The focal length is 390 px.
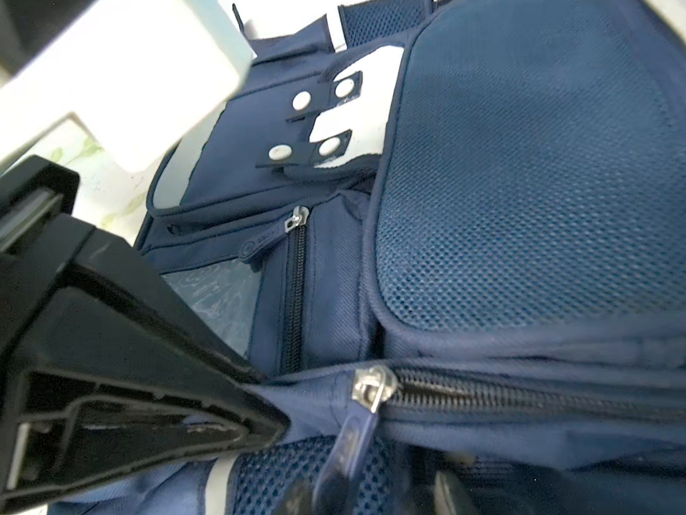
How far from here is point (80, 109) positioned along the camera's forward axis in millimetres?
71

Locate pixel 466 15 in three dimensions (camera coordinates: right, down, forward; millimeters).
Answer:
(64, -115, 199)

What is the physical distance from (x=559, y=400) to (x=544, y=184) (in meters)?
0.061

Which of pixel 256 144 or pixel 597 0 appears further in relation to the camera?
pixel 256 144

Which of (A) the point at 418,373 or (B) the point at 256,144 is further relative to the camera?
(B) the point at 256,144

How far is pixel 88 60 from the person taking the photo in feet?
0.223

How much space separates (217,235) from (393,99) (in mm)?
132

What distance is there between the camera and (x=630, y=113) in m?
0.119

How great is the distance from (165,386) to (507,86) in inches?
6.17

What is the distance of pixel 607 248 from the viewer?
0.097 meters

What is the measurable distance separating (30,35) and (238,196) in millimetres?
185

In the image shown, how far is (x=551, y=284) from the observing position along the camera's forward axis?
0.323 ft

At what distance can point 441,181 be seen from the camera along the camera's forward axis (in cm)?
13.7

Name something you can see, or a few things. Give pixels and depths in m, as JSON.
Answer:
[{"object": "silver zipper slider", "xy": [373, 385], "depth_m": 0.105}]

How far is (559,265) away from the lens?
0.101 meters

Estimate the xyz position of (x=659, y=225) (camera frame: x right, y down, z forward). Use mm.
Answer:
(82, -8, 94)

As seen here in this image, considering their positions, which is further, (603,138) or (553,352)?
(603,138)

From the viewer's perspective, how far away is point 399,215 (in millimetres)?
136
